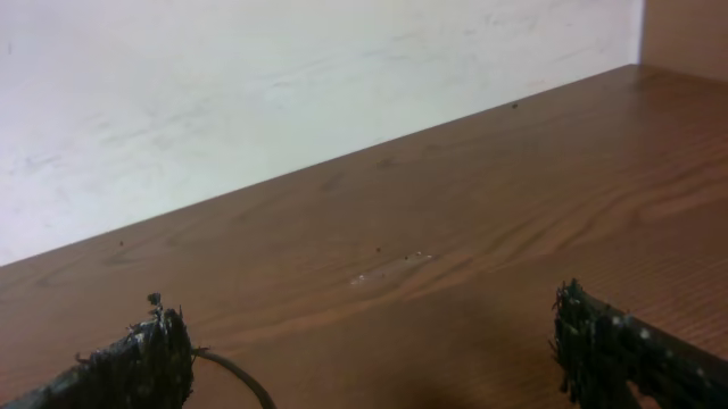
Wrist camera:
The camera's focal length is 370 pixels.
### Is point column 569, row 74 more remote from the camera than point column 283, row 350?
Yes.

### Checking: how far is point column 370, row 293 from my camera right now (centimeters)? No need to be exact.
About 33 cm.

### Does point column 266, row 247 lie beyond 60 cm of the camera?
No.

